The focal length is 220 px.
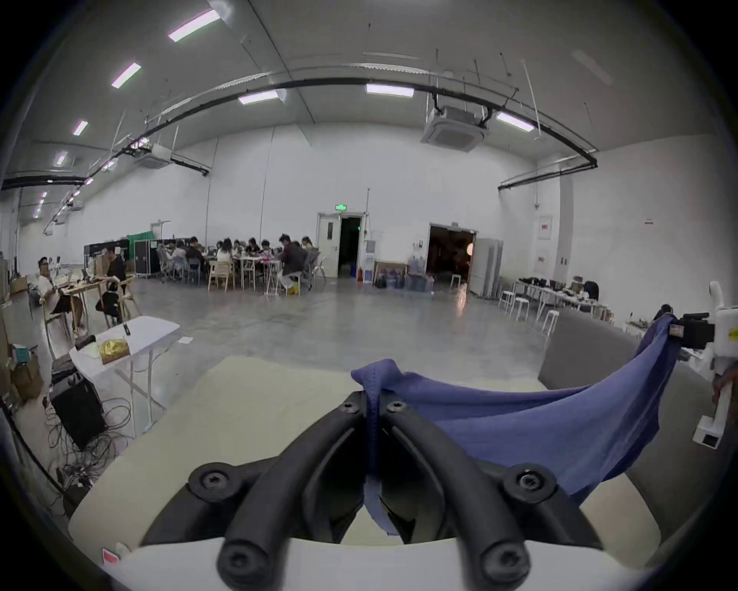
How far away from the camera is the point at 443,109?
2498mm

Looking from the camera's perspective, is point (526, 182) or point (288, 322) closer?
point (288, 322)

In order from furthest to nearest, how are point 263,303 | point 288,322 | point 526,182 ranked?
point 526,182
point 263,303
point 288,322

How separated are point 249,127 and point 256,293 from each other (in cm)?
607.6

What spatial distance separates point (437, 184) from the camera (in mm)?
6158

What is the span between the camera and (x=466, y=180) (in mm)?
6099

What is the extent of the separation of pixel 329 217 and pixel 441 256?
387.1 centimetres

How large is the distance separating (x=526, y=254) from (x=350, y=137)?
7.294 meters

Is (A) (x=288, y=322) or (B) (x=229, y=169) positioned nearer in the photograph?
(A) (x=288, y=322)

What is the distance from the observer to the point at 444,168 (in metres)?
6.022

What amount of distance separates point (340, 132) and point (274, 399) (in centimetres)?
751.3

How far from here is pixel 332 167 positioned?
19.744 ft

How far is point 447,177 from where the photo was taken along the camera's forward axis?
6.093 m

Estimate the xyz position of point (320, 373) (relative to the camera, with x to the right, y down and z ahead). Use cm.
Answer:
(-26.0, 41.6, 110.8)

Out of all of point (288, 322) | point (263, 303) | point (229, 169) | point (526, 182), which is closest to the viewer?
point (288, 322)

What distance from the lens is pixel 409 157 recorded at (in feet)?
19.516

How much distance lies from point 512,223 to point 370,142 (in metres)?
5.524

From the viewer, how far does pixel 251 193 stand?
19.963ft

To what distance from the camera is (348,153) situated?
590.6cm

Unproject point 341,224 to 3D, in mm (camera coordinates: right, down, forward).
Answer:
(-882, -2223, 6567)

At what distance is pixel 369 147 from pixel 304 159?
6.821 feet

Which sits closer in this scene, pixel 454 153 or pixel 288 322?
pixel 288 322

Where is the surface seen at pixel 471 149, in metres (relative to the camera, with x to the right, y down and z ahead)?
(1.902, -2.752, 3.216)
